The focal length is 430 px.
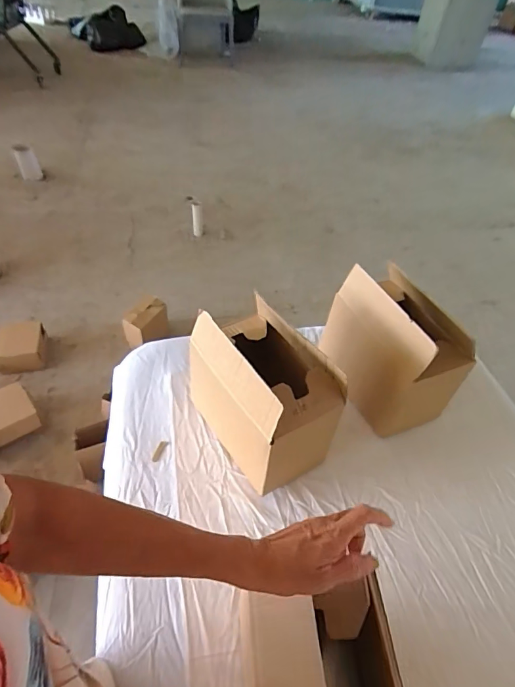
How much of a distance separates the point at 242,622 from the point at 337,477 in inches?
10.56

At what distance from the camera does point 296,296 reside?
85.56 inches

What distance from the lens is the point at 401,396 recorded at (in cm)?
71.1

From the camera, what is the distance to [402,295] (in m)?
0.807

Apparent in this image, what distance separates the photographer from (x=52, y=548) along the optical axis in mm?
322

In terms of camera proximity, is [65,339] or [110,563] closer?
[110,563]

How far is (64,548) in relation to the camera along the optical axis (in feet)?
1.068

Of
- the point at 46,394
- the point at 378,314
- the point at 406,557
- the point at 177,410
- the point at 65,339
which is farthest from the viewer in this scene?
the point at 65,339

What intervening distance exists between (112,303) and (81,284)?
0.272 metres

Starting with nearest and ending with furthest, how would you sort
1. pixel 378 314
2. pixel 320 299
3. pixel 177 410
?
1. pixel 378 314
2. pixel 177 410
3. pixel 320 299

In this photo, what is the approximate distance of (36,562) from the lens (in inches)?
12.77

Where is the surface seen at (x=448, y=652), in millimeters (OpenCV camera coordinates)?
(254, 411, 556)

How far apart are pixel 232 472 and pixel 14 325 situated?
4.661 feet

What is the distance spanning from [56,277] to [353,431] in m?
1.835

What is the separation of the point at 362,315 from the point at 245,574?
1.663 ft

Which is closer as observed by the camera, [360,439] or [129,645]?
[129,645]

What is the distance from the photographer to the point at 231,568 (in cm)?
35.6

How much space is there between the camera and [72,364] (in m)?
1.740

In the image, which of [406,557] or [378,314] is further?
[378,314]

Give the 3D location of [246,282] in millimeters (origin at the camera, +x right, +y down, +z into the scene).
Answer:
(-58, -311, 2229)

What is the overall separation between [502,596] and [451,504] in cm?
14.1

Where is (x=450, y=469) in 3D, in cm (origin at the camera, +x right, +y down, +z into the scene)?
(33.9, 22.3, 75.0)

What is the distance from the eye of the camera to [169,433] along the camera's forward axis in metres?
0.767
